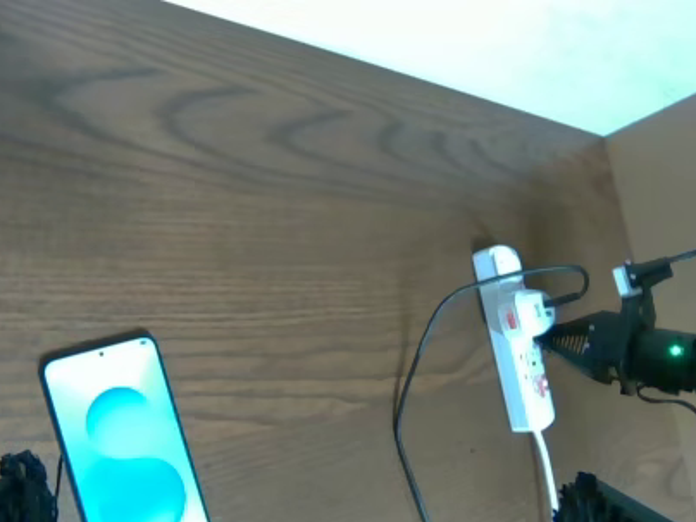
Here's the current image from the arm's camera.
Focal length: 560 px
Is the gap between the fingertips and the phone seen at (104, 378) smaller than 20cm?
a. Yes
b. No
b. No

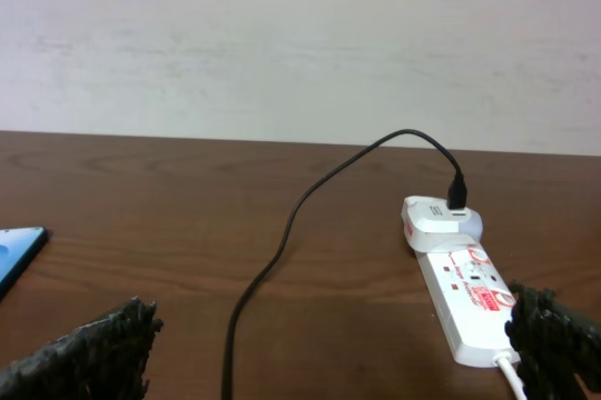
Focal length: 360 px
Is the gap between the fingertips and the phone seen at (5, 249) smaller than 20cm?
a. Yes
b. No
b. No

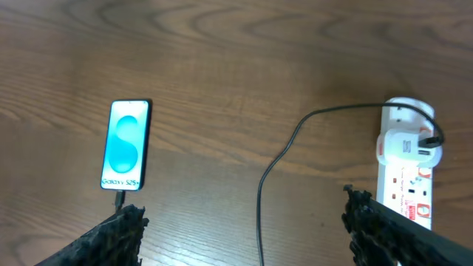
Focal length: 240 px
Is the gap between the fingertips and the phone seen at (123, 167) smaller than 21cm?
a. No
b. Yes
a. No

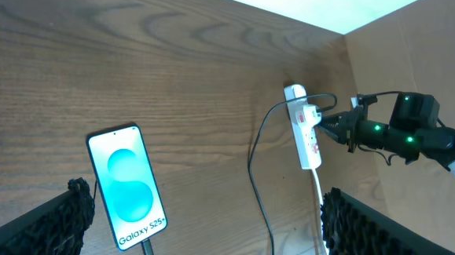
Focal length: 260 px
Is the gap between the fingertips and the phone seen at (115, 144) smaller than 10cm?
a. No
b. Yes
a. No

